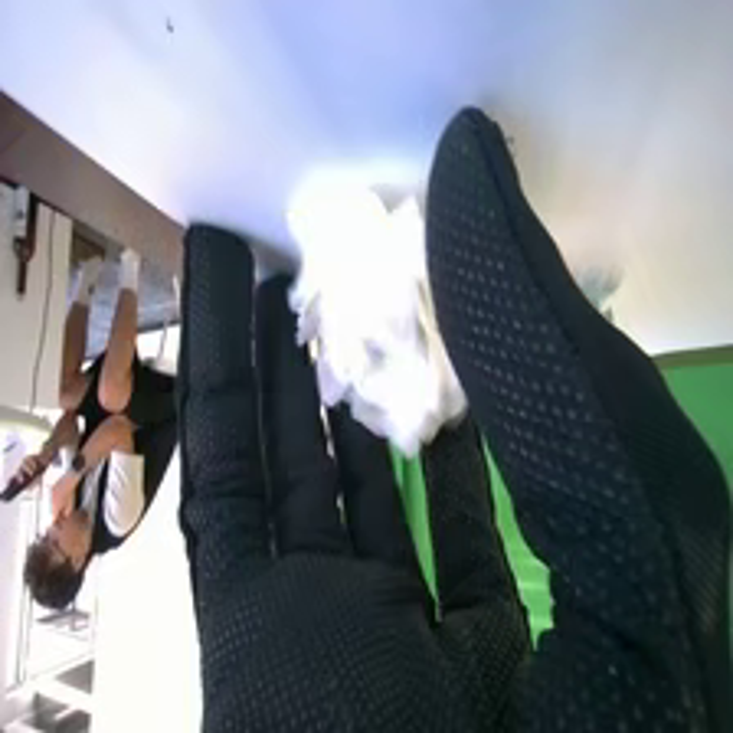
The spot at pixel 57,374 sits 164.8 centimetres from the camera.
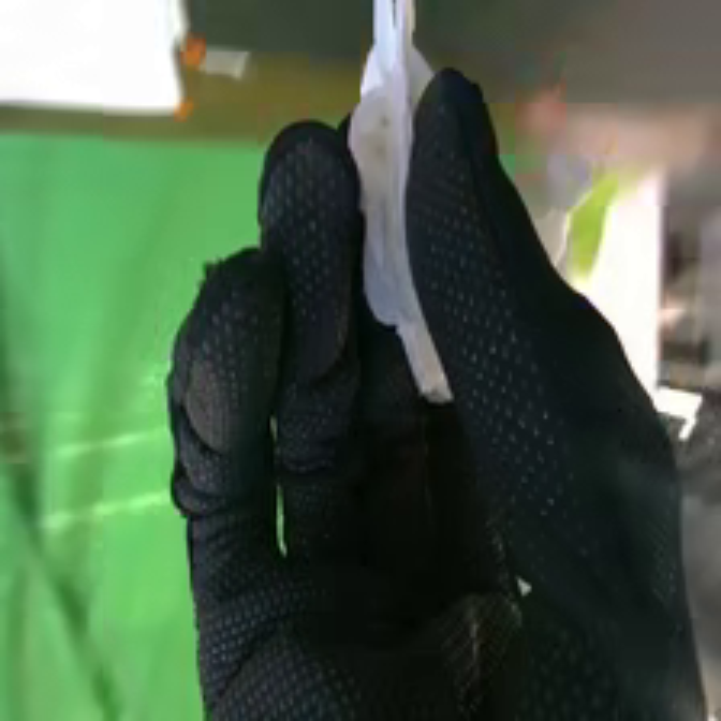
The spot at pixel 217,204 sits 108.9 centimetres from the camera.
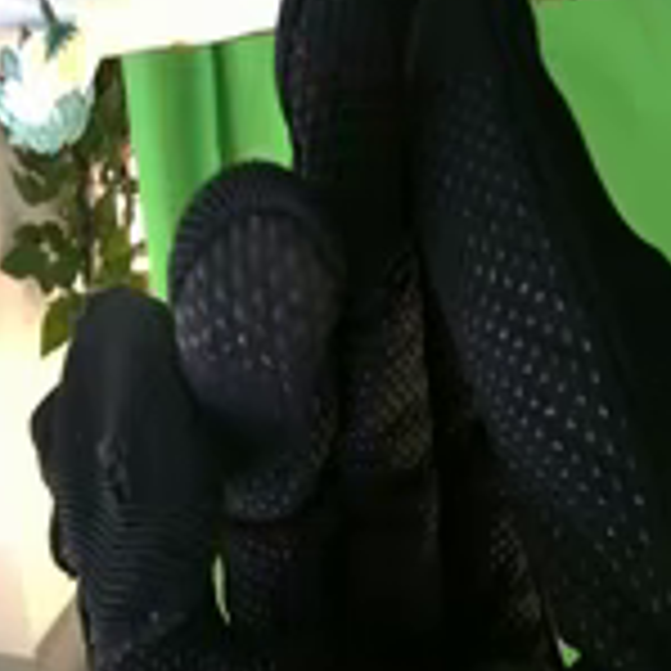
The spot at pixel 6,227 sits 276.4 centimetres from the camera.
